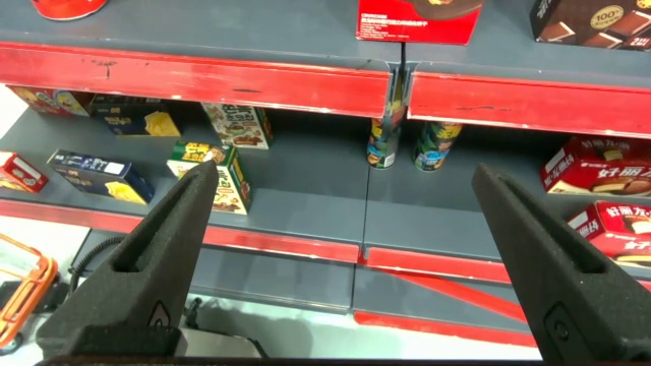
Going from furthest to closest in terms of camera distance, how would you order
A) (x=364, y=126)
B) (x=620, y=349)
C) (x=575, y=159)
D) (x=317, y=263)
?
1. (x=317, y=263)
2. (x=364, y=126)
3. (x=575, y=159)
4. (x=620, y=349)

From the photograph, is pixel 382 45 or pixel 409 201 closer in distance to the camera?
pixel 382 45

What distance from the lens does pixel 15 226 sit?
1.077 m

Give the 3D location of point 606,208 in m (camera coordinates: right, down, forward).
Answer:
(0.451, 0.035, 0.536)

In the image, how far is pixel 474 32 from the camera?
29.7 centimetres

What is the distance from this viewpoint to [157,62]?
288 mm

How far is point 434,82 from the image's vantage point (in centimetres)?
28.2

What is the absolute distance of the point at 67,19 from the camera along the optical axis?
30.9cm

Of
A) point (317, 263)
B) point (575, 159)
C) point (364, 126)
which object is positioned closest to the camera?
point (575, 159)

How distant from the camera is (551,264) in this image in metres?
0.084

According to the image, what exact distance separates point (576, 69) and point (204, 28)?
1.061 ft

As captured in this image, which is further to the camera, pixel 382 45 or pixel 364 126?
pixel 364 126

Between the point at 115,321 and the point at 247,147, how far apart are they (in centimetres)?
67.1

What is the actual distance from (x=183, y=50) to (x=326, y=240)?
1.327 feet

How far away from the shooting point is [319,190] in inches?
25.81

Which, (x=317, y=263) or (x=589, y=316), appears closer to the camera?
(x=589, y=316)

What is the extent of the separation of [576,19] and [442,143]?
0.339 meters

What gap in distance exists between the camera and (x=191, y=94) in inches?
12.05

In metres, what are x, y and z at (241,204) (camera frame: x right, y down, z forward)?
(-0.159, 0.033, 0.594)

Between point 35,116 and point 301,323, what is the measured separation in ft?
2.850

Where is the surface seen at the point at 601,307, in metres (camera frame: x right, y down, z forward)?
(0.058, 0.026, 0.071)

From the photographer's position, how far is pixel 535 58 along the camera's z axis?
27.8 centimetres

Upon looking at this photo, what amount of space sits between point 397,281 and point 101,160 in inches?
29.72
